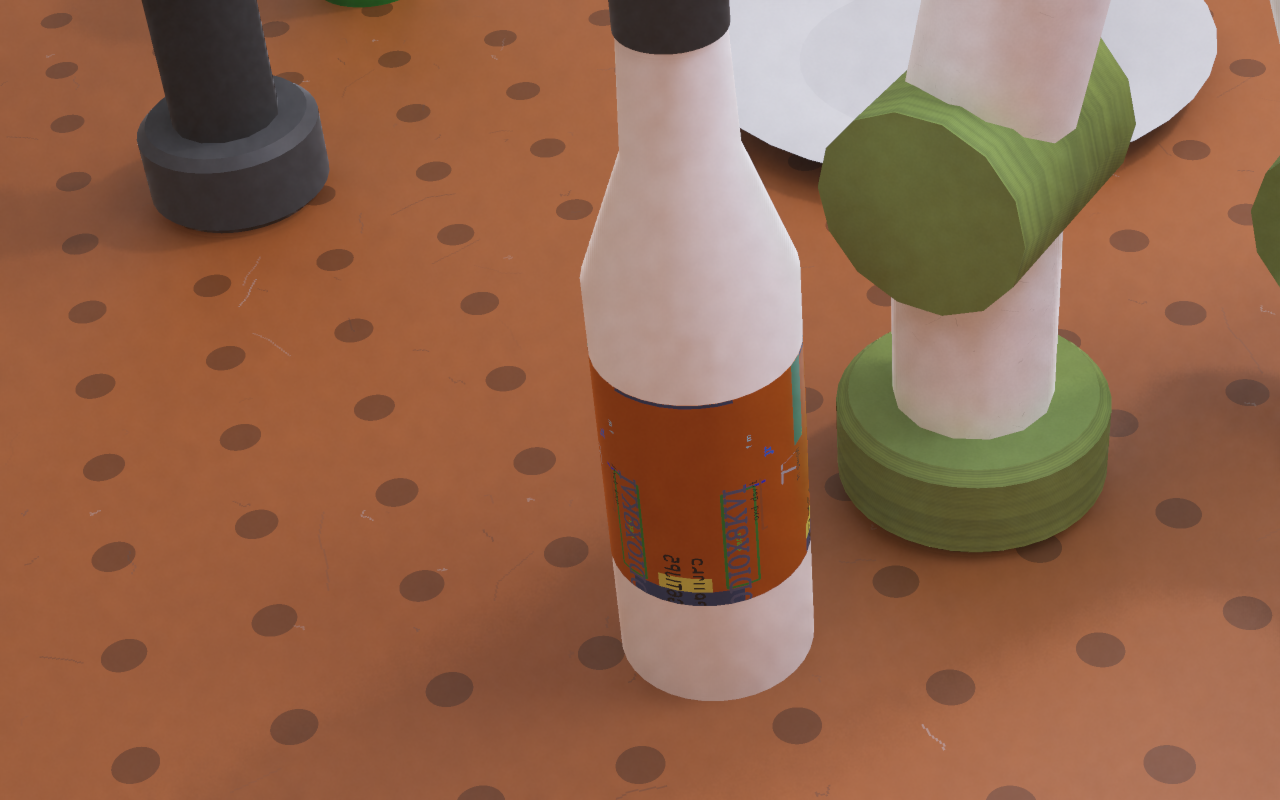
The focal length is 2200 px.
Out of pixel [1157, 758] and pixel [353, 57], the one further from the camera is pixel [353, 57].
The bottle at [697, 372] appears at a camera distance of 58.3 cm.
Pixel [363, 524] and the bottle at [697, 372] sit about 19.4 cm from each other.
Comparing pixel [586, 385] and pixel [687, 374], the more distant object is pixel [586, 385].
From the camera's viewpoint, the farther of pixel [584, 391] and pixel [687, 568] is pixel [584, 391].
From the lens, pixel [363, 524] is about 73.7 cm away.
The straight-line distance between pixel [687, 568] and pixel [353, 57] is 42.8 cm.
